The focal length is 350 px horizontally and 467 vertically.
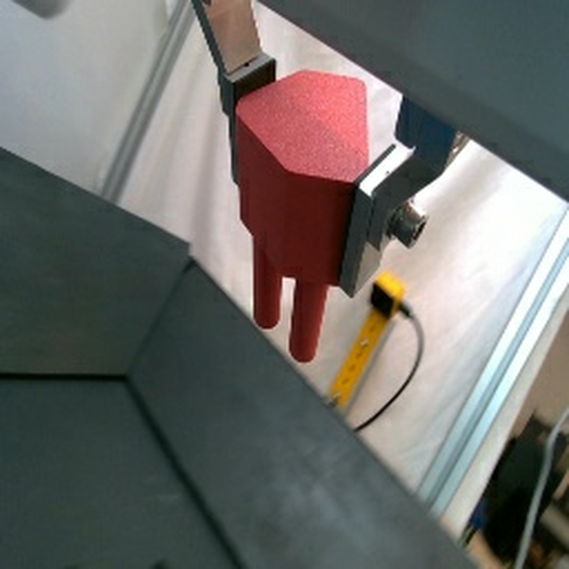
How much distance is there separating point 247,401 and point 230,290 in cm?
25.6

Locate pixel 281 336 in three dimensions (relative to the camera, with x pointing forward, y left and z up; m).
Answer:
(0.649, -0.006, -0.070)

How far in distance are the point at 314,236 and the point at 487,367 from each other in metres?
0.500

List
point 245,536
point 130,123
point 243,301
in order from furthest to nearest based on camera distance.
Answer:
1. point 130,123
2. point 243,301
3. point 245,536

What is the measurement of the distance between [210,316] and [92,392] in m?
0.206

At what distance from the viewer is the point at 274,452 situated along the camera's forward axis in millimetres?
481

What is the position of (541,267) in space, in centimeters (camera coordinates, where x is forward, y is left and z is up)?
(52.1, -39.8, 2.2)

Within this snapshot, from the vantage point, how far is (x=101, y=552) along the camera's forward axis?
1.063 ft

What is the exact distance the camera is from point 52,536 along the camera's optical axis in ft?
1.009

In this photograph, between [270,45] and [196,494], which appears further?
[270,45]

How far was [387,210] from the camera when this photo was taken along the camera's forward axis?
0.106 metres

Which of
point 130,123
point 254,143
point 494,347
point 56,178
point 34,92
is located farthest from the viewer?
point 130,123

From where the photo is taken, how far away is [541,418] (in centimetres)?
371.7

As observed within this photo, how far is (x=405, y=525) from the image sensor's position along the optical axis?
0.435 m

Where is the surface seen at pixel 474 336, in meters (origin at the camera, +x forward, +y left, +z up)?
(0.543, -0.309, -0.059)

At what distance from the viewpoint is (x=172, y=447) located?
1.569 ft

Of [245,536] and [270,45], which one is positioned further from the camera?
[270,45]

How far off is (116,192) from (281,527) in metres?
0.814

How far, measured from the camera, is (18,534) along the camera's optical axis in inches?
11.53

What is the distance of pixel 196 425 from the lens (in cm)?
49.9

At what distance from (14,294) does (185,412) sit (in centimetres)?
24.4

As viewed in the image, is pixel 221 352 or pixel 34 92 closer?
pixel 221 352

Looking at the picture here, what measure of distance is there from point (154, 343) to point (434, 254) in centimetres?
48.7
